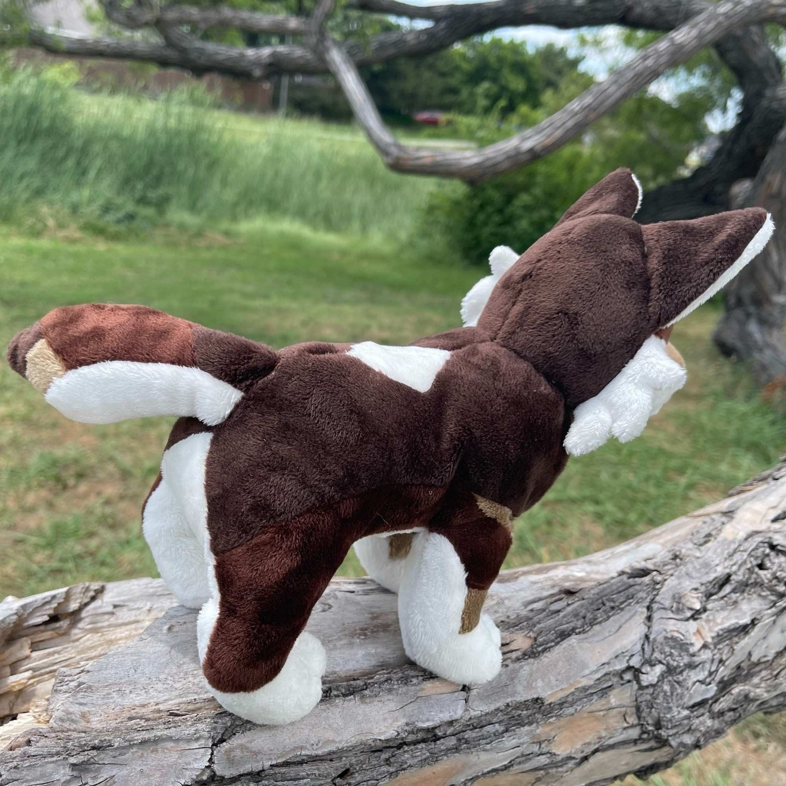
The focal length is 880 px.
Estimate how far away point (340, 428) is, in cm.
32.4
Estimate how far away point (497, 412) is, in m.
0.348
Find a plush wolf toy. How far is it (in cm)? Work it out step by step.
Location: (387, 439)
Endpoints: (151, 538), (767, 235)
Apparent size = sqrt((767 - 151)**2 + (538 - 235)**2) = 686 px
Real size ~ 27.0 cm
Depth = focal length * real size / apparent size = 880 * 27.0 / 686 = 34.6 cm
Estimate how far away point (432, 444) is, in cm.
33.9
